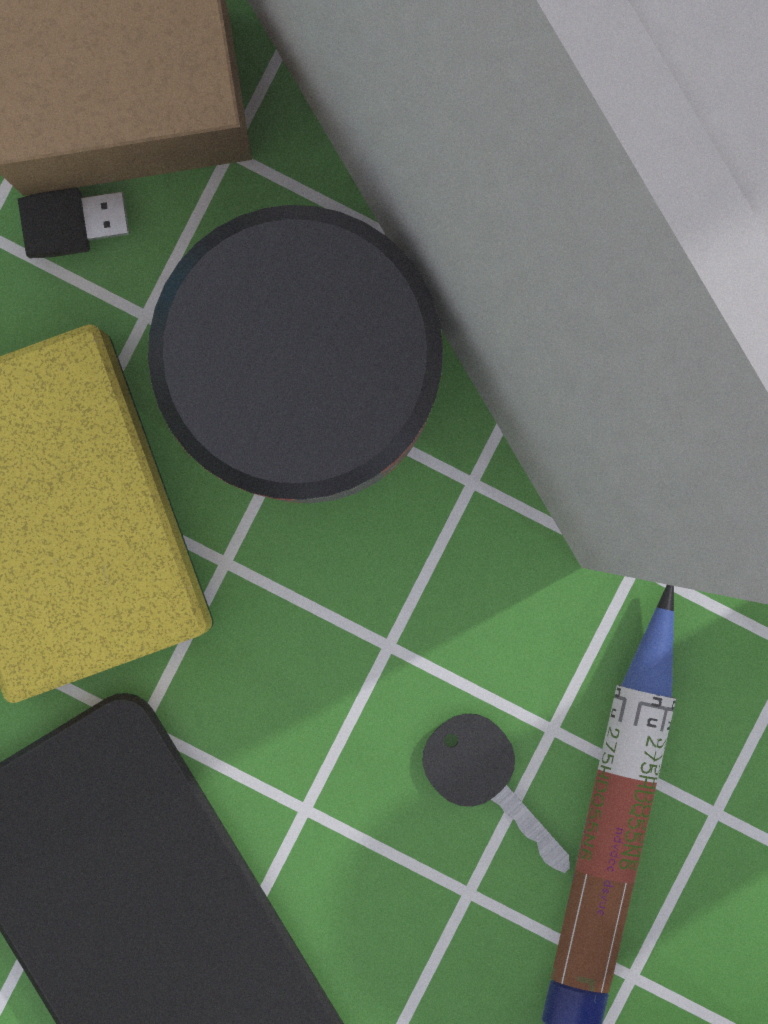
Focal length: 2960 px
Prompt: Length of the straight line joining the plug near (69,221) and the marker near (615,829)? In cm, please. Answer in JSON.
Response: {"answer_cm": 23.1}

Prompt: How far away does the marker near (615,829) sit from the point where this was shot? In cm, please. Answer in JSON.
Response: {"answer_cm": 83.2}

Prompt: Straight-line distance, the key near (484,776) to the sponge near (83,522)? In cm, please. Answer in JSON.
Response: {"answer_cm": 13.7}

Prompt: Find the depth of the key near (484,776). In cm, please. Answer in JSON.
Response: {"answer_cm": 84.6}

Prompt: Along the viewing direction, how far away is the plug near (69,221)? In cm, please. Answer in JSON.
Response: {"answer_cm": 84.0}

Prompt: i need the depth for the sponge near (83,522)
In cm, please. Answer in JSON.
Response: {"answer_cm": 81.0}

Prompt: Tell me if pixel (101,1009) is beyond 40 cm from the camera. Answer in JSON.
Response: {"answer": true}

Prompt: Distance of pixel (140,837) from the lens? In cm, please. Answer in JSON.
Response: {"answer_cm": 84.1}

